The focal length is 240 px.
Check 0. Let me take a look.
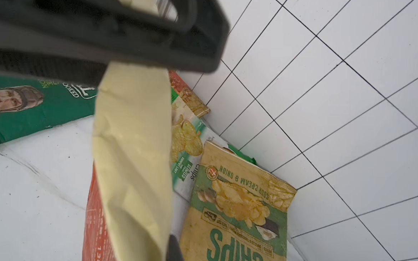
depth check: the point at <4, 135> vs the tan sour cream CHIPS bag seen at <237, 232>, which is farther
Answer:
tan sour cream CHIPS bag seen at <237, 232>
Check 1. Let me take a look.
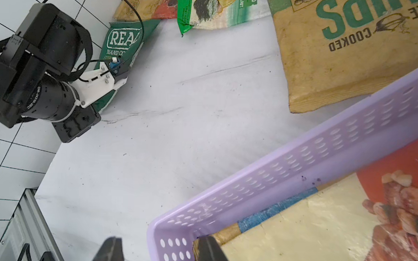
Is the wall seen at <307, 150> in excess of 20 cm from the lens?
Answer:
Yes
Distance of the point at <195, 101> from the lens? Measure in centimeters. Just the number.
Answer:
41.3
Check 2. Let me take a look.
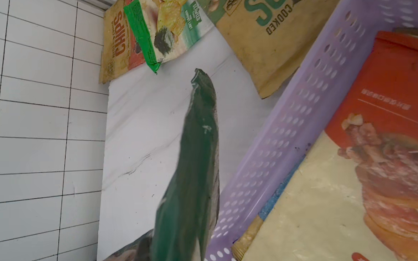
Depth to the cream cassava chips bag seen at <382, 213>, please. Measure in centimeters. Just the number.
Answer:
24.2
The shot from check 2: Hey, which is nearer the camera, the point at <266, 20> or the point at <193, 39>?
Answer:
point at <266, 20>
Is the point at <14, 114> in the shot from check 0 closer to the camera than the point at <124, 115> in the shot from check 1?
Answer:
Yes
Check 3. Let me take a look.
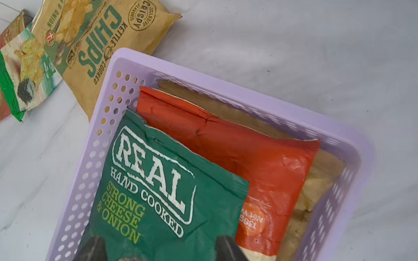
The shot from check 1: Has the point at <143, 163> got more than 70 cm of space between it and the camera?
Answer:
No
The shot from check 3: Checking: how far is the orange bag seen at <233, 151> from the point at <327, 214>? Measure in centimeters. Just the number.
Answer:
7.9
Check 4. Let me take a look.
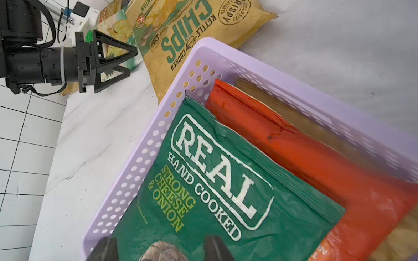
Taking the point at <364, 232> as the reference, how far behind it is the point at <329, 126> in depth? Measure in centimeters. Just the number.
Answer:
4.2
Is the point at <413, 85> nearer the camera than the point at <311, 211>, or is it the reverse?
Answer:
point at <311, 211>
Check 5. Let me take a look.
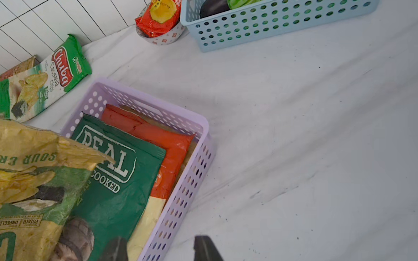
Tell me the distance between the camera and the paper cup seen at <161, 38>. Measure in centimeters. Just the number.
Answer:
45.7
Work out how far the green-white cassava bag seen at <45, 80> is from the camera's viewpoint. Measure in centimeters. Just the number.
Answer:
60.2
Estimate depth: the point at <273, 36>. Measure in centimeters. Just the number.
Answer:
44.1
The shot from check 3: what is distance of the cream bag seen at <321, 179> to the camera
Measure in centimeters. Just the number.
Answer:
22.7
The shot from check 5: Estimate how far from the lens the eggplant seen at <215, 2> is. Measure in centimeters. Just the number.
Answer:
44.5
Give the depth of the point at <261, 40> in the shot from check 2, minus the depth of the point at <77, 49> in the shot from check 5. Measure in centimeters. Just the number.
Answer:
-24.4
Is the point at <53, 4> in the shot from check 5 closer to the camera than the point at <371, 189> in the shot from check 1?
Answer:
No
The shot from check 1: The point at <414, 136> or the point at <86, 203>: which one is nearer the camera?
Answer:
point at <414, 136>
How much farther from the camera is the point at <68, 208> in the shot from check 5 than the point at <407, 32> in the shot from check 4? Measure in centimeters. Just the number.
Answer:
4.2
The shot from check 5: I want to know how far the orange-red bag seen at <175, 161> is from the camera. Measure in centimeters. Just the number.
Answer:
33.4
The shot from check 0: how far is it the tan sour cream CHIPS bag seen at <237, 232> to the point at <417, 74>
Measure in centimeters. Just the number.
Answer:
35.1
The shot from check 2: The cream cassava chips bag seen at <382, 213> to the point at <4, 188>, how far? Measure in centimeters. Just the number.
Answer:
67.6
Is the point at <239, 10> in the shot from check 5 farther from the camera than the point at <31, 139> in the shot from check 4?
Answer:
No
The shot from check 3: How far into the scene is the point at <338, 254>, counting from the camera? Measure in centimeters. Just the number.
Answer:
25.2
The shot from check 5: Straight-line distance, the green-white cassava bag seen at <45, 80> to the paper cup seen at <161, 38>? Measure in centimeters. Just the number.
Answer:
40.4
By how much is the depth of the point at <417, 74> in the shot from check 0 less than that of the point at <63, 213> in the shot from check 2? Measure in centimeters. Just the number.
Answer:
21.7
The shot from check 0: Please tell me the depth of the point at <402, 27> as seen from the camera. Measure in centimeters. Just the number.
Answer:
37.8
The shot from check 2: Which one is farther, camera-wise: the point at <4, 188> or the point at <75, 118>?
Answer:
point at <75, 118>
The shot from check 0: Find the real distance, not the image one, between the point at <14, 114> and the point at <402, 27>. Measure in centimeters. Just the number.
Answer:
60.8
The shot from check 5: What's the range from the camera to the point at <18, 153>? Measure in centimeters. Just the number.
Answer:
20.5
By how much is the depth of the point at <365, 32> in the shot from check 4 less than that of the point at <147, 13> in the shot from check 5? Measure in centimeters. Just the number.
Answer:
20.3
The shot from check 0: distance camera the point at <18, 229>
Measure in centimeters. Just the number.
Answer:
31.8
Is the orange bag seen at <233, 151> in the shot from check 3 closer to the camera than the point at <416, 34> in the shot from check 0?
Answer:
Yes
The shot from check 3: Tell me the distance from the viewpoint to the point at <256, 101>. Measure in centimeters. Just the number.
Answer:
20.4
